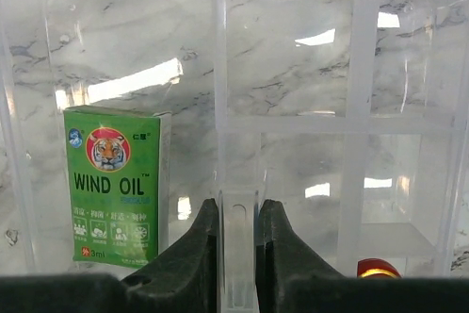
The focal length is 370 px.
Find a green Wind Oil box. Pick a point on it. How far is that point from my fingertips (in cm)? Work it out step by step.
Where the fingertips would meet: at (244, 206), depth ≈ 14.9 cm
Green Wind Oil box: at (116, 189), depth ≈ 12.9 cm
Ahead = object depth - fingertip depth = 12.9 - 14.9 = -2.0 cm
Right of the fingertips ≈ -4.4 cm
Down from the fingertips ≈ -0.8 cm
Distance = √(ahead² + right² + down²) = √((-2.0)² + (-4.4)² + (-0.8)²) = 4.9 cm
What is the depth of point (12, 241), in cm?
18.9
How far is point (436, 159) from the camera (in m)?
0.19
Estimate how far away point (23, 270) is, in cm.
19.2
